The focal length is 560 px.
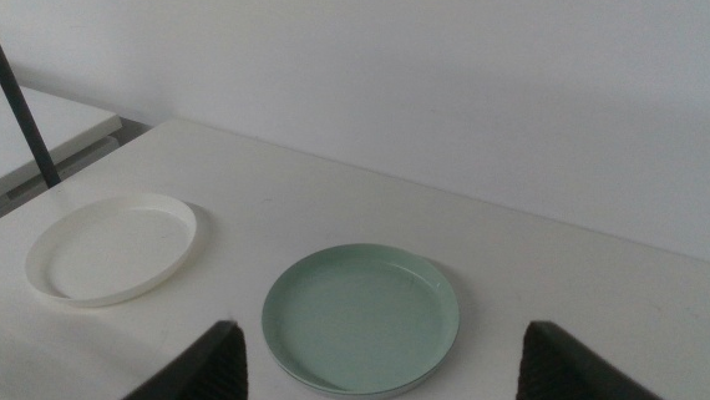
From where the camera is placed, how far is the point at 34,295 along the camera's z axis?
59.9 centimetres

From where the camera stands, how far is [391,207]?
68.9 cm

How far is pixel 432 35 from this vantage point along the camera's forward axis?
63.2 centimetres

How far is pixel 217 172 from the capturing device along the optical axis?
0.760m

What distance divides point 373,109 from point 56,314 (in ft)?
1.422

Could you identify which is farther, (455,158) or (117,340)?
(455,158)

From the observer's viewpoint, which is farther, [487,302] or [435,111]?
[435,111]

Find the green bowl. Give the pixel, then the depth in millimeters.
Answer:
(361, 319), 533 millimeters

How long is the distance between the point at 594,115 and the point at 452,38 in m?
0.171

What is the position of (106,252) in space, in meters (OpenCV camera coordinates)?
(-0.280, 0.059, 0.637)

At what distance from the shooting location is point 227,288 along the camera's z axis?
58.1cm

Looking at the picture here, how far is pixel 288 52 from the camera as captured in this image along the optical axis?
0.757 meters

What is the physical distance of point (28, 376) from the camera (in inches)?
20.38

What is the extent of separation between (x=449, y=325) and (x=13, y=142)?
29.36 inches

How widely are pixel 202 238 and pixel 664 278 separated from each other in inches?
19.43

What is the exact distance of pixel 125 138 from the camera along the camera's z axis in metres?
1.062

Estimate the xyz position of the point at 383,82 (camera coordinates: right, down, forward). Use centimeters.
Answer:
(3.5, -14.6, 70.3)

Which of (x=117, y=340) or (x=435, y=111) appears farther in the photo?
(x=435, y=111)
